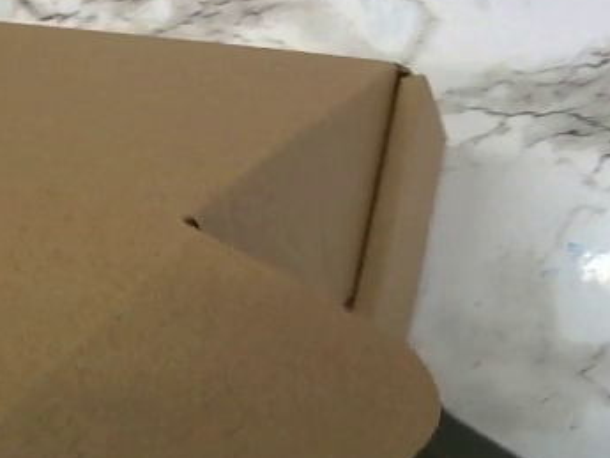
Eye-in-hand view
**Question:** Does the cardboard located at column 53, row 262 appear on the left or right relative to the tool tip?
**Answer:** Left.

